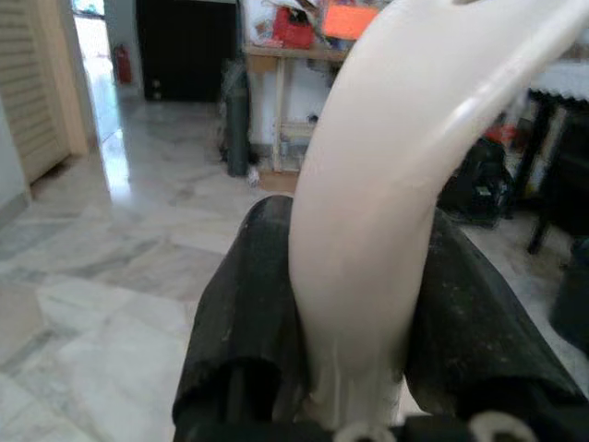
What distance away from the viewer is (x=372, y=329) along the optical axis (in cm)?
6.0

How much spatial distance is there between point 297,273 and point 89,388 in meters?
1.038

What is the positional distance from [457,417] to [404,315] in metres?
0.029

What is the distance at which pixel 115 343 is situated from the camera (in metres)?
1.004

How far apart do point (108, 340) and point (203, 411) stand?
1.099m

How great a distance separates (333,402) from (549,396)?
4.3 centimetres

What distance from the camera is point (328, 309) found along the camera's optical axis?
0.195 feet

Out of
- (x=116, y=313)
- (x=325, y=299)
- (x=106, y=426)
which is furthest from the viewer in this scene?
(x=116, y=313)

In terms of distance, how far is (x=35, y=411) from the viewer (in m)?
0.844

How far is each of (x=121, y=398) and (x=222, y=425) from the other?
966mm

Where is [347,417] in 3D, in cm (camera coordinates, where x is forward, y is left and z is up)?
(6.9, -1.0, -3.6)

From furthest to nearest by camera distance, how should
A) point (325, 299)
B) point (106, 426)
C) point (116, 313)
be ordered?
point (116, 313) → point (106, 426) → point (325, 299)

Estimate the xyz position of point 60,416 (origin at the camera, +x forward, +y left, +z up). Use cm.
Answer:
(83.6, 52.1, -43.6)

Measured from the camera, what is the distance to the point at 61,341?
39.60 inches

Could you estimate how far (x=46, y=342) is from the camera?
1002 millimetres

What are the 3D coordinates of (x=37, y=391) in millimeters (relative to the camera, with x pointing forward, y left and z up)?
(881, 604, -401)

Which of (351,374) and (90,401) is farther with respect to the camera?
(90,401)

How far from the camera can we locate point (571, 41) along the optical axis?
71 millimetres

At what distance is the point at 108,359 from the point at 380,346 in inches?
42.38

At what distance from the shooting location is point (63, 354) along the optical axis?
97.0cm

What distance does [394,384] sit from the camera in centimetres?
6.9

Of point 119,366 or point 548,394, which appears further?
point 119,366

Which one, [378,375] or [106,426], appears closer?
[378,375]
